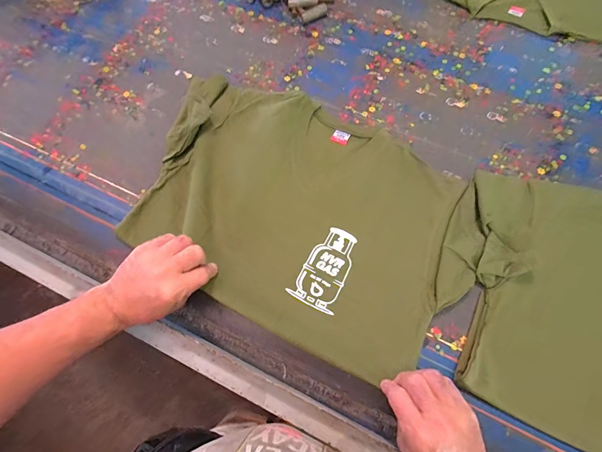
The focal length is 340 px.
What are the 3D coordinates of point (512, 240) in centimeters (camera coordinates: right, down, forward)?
(31.8, 2.2, 51.3)

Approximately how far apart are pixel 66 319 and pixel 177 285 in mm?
127

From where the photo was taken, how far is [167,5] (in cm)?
72.4

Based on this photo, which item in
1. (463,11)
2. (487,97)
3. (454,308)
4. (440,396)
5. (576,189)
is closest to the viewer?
(440,396)

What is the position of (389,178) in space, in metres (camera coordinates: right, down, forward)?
(0.147, -0.078, 0.563)

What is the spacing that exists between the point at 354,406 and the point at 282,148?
42.3cm

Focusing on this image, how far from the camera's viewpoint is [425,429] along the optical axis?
0.359m

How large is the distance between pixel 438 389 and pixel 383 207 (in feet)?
0.889

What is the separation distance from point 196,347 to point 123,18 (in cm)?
69.0

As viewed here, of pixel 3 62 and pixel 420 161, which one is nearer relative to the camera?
pixel 420 161

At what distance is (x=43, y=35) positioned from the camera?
0.703 metres

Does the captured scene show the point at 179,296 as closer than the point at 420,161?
Yes

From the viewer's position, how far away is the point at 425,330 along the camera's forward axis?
1.543 feet

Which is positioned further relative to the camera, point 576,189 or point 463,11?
point 463,11

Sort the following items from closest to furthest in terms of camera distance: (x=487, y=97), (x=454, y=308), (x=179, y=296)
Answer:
(x=179, y=296), (x=454, y=308), (x=487, y=97)

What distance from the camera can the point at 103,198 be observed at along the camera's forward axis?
580mm

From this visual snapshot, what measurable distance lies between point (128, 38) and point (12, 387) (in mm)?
648

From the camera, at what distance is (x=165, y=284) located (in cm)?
40.7

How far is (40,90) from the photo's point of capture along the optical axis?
0.650m

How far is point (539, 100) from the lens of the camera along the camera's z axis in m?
0.621

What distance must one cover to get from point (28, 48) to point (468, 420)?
97.8cm

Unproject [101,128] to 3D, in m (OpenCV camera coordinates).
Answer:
(-0.365, -0.178, 0.623)

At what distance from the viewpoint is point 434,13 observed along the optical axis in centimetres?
70.3
